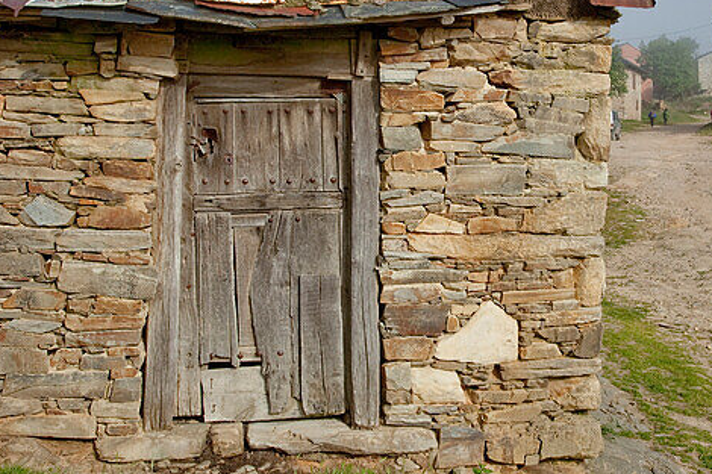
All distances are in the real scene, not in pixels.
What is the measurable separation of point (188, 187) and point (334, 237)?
1009 millimetres

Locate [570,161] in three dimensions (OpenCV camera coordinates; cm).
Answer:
(143, -51, 489)

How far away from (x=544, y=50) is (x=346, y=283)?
205cm

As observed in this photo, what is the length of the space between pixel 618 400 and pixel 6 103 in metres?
5.29

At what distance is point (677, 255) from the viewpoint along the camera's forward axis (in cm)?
1361

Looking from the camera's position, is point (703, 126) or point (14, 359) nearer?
point (14, 359)

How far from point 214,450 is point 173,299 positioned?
3.28 ft

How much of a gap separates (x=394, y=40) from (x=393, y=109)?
1.49 ft

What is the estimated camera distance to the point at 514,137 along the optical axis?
4888 millimetres

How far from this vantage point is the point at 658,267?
12.8 metres

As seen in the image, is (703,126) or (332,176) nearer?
(332,176)

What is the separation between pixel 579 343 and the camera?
5.00 metres

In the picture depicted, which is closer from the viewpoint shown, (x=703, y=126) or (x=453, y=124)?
(x=453, y=124)

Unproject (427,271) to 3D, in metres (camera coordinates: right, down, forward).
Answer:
(0.49, 0.21, 4.96)

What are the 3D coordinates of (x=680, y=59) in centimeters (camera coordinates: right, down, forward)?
(3115, -1693, 6807)

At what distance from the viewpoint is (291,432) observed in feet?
17.0

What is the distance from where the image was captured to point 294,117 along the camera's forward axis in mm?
5205

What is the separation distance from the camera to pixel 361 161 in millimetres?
5050

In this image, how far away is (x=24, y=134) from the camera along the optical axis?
4.94m

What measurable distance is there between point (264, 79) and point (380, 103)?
0.80 m

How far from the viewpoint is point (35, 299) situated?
504cm
